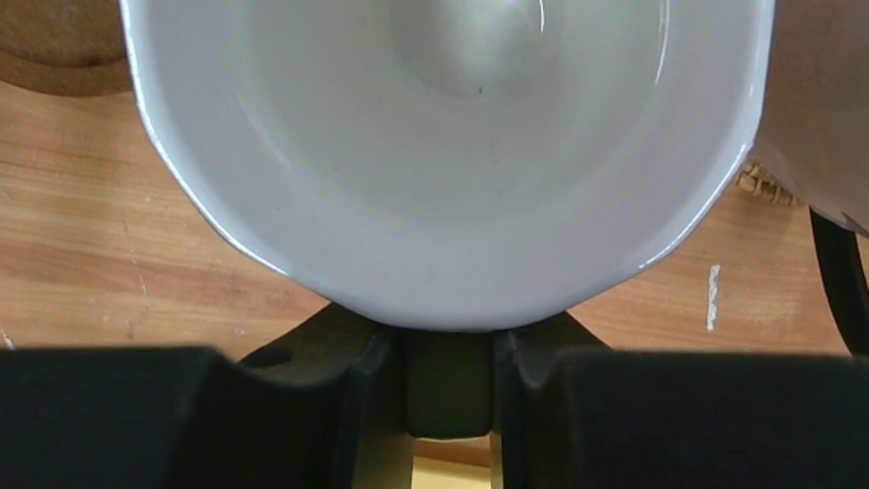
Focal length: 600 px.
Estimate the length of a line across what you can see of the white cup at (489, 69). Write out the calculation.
Actual span ≈ 7.9 cm
Edges: (133, 69), (766, 69)
Apparent span = 766 − 133 = 633 px
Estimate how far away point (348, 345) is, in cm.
7.9
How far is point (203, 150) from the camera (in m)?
0.076
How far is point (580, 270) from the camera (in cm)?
8.1
